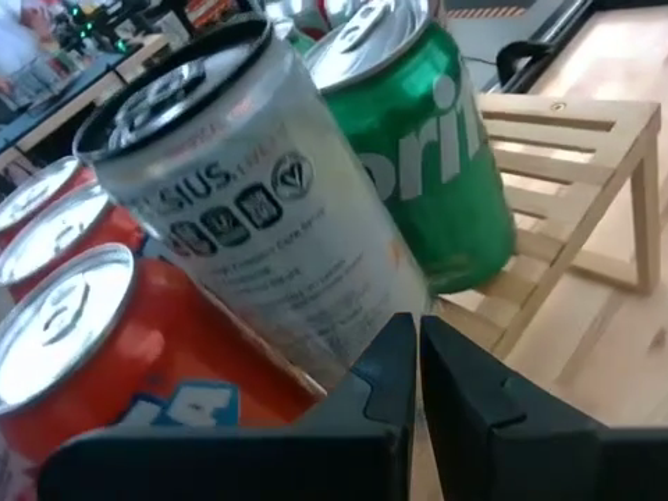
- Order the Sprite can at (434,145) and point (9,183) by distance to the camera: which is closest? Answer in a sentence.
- In this photo, of the Sprite can at (434,145) and point (9,183), the one closer to the camera is the Sprite can at (434,145).
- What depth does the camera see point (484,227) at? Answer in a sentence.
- The camera sees point (484,227) at a depth of 19.1 centimetres.
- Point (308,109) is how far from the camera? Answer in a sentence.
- Relative to the camera, point (308,109) sits at a depth of 10.8 centimetres.
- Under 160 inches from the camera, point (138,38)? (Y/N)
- Y
